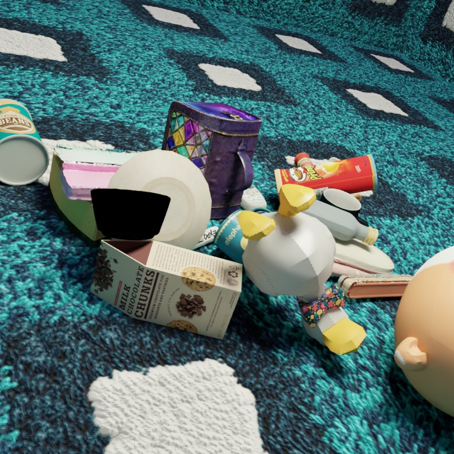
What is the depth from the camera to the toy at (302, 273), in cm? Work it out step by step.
Edges: (281, 187), (346, 353)
Actual size parallel to the image plane ≈ 27.5 cm
Size in the image = √((346 − 281)² + (353 − 187)²) = 178 px
Focal length ≈ 580 px
Depth = focal length × actual size ÷ size in the image = 580 × 27.5 ÷ 178 = 89.6 cm
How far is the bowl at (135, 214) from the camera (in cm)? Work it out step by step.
Edges: (91, 199), (169, 206)
Actual size parallel to the image plane ≈ 11.5 cm
Size in the image = √((169 − 91)² + (206 − 199)²) = 78 px
Depth = focal length × actual size ÷ size in the image = 580 × 11.5 ÷ 78 = 85.5 cm
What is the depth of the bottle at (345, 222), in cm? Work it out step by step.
Edges: (310, 206), (373, 244)
Actual size parallel to the image plane ≈ 14.4 cm
Size in the image = √((373 − 310)² + (244 − 206)²) = 74 px
Depth = focal length × actual size ÷ size in the image = 580 × 14.4 ÷ 74 = 112.9 cm
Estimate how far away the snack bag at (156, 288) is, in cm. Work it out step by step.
Edges: (95, 265), (238, 301)
Actual size parallel to the image plane ≈ 21.7 cm
Size in the image = √((238 − 95)² + (301 − 265)²) = 147 px
Depth = focal length × actual size ÷ size in the image = 580 × 21.7 ÷ 147 = 85.6 cm
